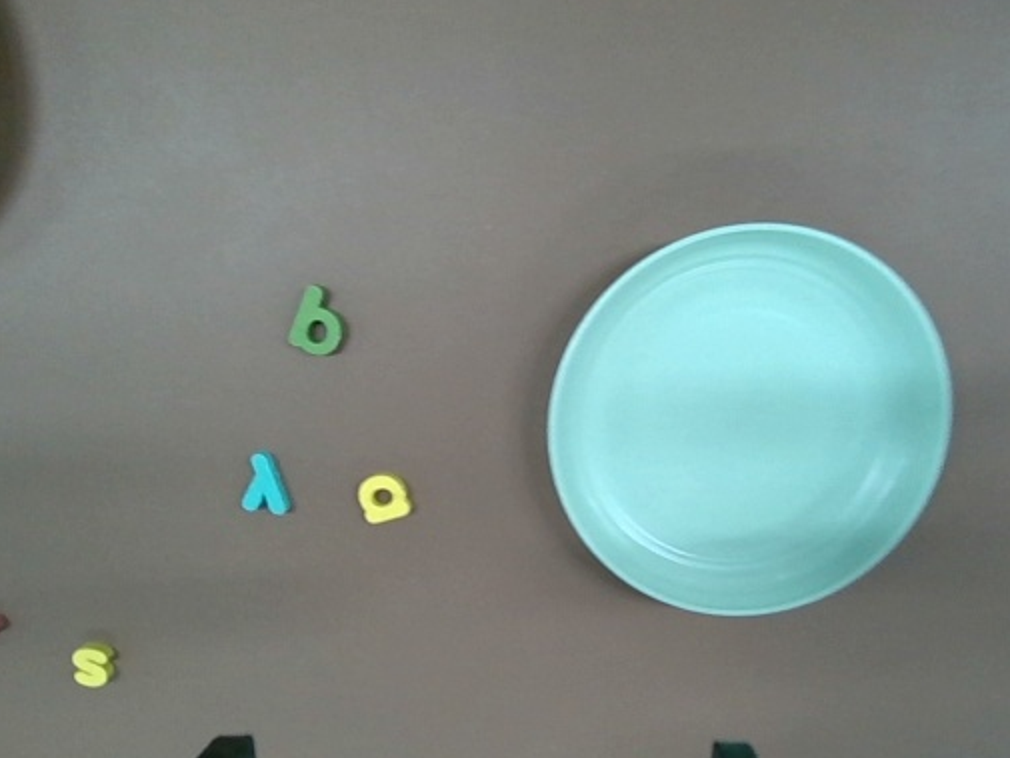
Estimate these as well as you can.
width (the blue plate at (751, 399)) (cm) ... 19.8
